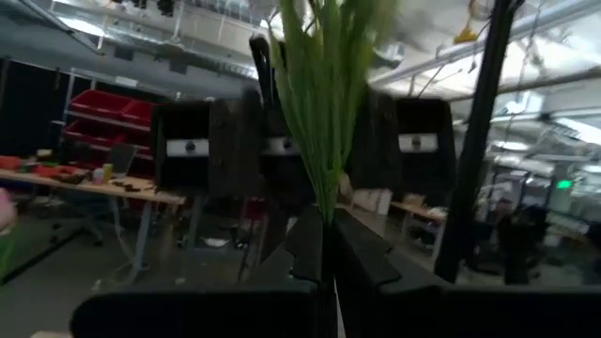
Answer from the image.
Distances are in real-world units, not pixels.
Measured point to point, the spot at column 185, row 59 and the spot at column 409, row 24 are 328.0 cm apart.
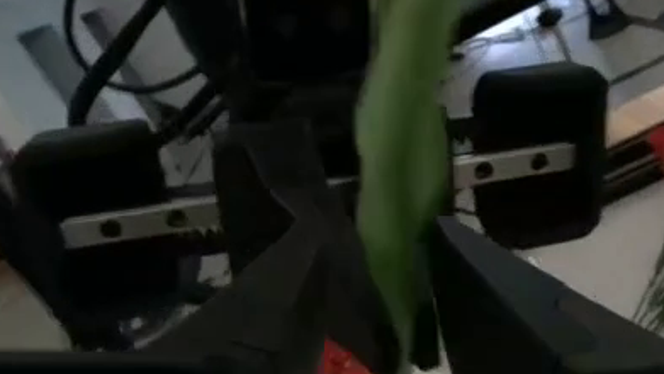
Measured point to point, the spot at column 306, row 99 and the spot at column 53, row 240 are 9.5 cm apart.
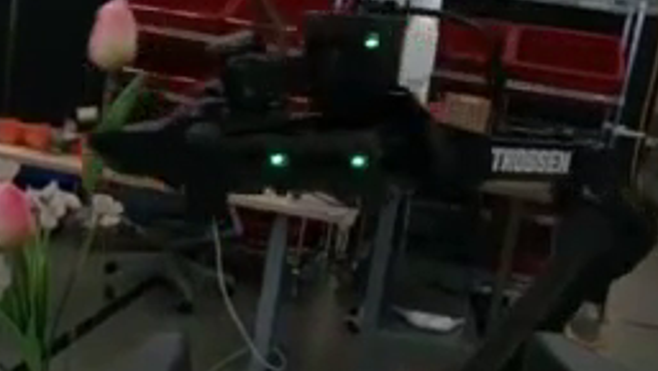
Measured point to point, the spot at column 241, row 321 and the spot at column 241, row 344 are 10.4 cm apart.
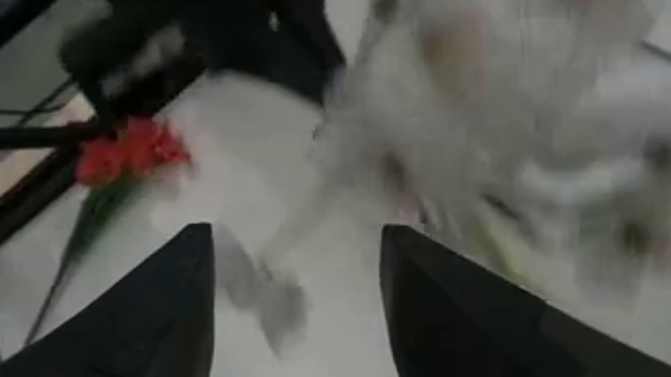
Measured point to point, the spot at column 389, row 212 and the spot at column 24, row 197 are 47.0 cm apart.
